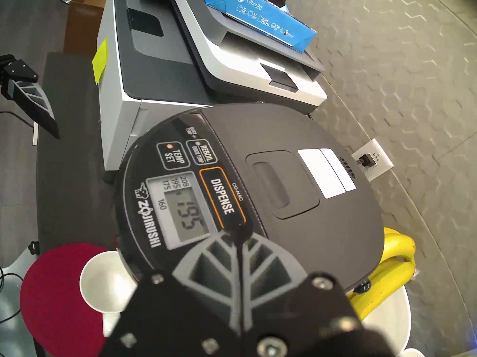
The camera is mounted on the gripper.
**Verify: width of the button located at (171, 152) > 30 mm? Return a boolean.**
False

**What's the distance from my viewpoint to the button located at (171, 152)? Answer in mm.**
That's 157 mm.

**Next, the distance between the button located at (171, 152) and the white cup located at (109, 285). Answer in mm.**
Straight line: 251 mm.

